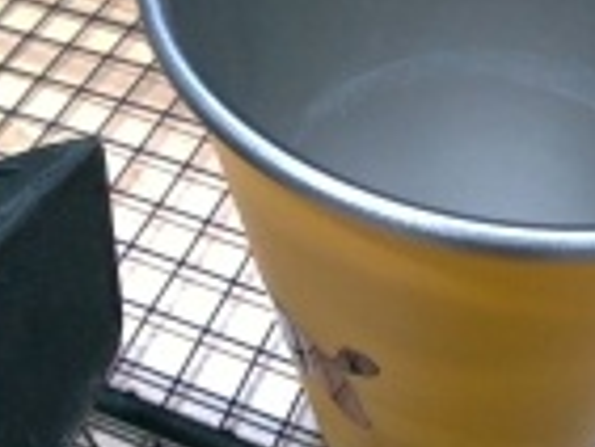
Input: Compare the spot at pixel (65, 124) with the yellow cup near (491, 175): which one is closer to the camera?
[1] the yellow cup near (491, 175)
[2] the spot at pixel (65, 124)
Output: 1
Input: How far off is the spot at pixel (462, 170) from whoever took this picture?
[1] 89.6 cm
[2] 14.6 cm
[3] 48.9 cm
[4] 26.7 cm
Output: 2
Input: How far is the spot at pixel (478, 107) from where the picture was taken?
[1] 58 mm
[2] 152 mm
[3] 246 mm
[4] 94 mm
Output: 2
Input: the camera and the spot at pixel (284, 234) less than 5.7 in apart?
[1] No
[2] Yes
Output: 2
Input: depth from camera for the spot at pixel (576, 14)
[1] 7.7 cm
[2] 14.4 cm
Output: 2
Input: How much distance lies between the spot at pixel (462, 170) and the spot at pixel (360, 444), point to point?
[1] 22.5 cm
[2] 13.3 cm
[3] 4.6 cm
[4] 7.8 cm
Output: 3
